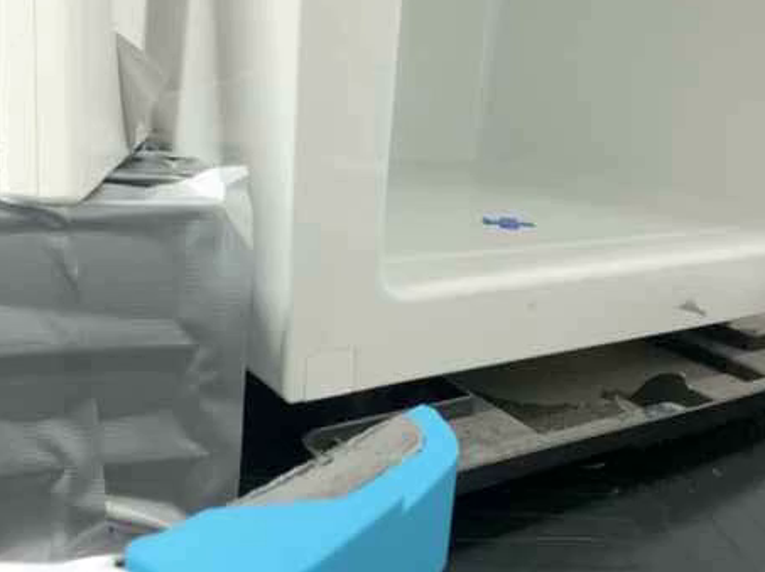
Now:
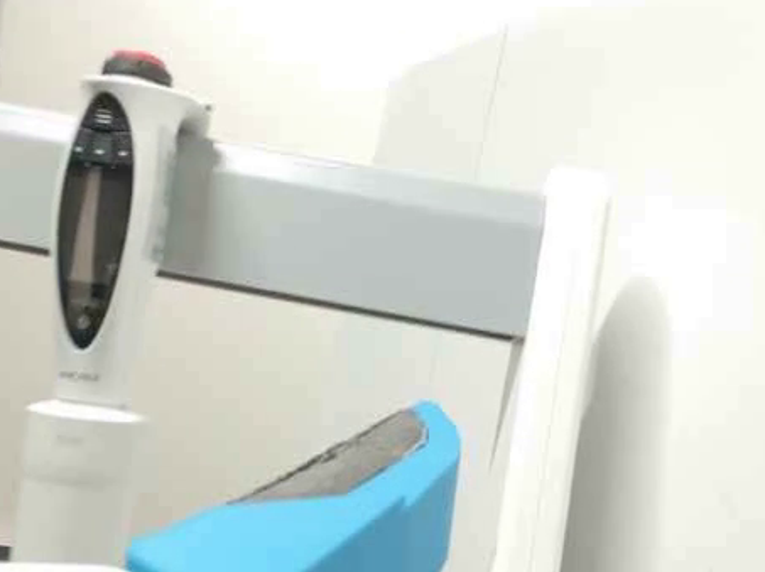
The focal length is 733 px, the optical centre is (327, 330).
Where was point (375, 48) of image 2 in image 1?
out of view
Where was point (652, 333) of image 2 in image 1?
out of view
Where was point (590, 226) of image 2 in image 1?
out of view
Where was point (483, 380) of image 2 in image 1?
out of view
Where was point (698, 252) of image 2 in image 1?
out of view
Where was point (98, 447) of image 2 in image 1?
out of view
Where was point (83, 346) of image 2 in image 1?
out of view
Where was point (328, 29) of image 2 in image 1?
out of view
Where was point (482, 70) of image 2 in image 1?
out of view
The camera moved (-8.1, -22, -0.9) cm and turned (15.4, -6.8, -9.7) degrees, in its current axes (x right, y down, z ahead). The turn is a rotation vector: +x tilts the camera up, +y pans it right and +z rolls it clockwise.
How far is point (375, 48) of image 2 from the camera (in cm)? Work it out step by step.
Match in image 1: out of view, so can't triangulate
Depth ≈ 99.6 cm
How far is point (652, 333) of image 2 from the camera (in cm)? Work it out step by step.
Match in image 1: out of view, so can't triangulate
Depth ≈ 26.1 cm
